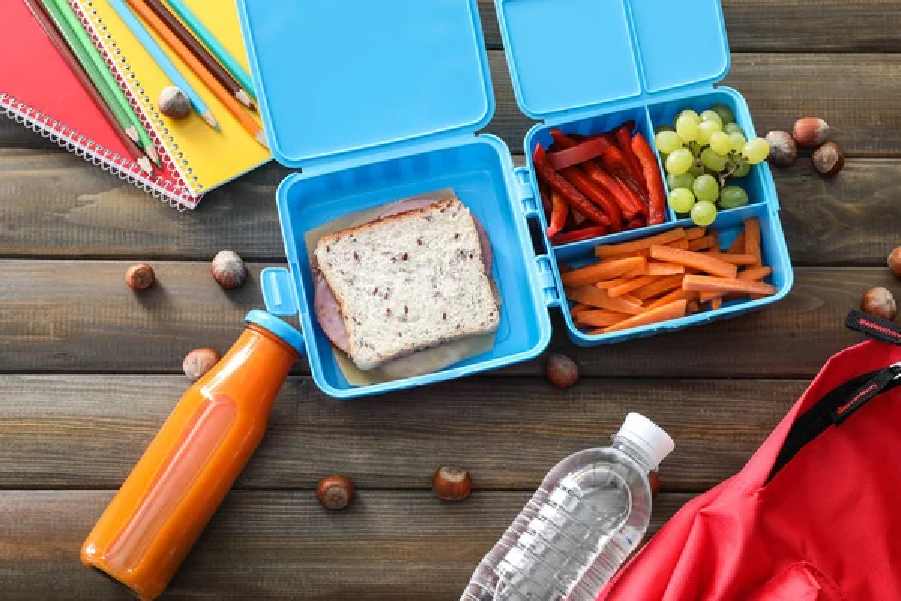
distance between the water bottle cap at (x=647, y=437) and the slice of ham at (x=329, y=299): 22.9 centimetres.
the bottle cap at (x=278, y=329) camera depth: 86.8 centimetres.
the water bottle cap at (x=647, y=437) z-depth: 83.3 centimetres.
depth of the carrot stick at (x=726, y=286): 88.9 centimetres.
the bunch of grapes at (x=708, y=161) depth value: 89.8 centimetres.
distance between the bunch of grapes at (x=708, y=161) and the bottle cap at (x=278, y=329): 29.8 centimetres.
